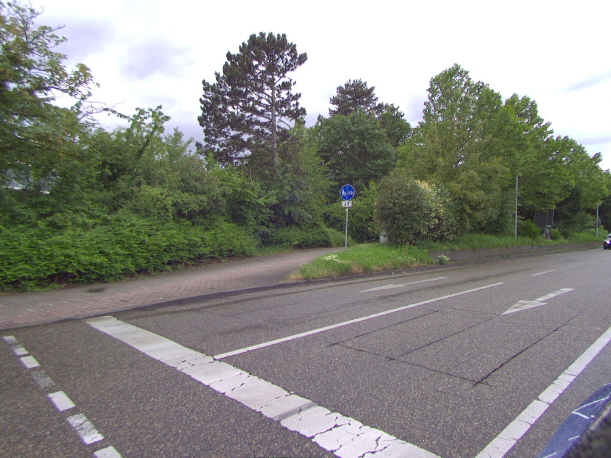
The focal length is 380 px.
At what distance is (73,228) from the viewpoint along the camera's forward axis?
382 inches

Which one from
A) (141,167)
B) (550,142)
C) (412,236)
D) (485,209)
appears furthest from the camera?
(550,142)

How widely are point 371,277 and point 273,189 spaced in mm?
12384

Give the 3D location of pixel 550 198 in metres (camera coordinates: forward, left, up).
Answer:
(30.01, -18.45, 2.23)

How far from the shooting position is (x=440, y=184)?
1858 cm

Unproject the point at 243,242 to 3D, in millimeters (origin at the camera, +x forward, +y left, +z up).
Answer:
(16905, 2795, -583)

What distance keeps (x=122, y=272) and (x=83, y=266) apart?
59.1 inches

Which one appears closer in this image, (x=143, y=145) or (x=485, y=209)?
(x=143, y=145)

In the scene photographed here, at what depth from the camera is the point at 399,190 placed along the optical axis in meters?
16.6

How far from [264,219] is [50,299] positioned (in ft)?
51.1

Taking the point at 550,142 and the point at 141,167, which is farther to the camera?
the point at 550,142

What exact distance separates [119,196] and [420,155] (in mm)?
16267

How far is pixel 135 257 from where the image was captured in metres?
10.9

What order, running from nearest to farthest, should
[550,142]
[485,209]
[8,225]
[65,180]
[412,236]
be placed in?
[8,225] → [65,180] → [412,236] → [485,209] → [550,142]

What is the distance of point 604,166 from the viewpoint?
51045mm

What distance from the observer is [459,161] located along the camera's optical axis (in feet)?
80.0

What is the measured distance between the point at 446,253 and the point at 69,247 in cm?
1442

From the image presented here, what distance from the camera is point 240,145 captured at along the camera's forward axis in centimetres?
2485

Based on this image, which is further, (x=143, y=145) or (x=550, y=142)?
(x=550, y=142)

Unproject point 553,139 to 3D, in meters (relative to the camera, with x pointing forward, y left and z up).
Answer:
(28.80, -18.01, 6.24)

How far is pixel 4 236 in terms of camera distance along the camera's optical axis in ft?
26.5

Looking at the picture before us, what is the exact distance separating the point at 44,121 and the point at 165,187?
4.44 meters

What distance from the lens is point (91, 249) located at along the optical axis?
971 cm
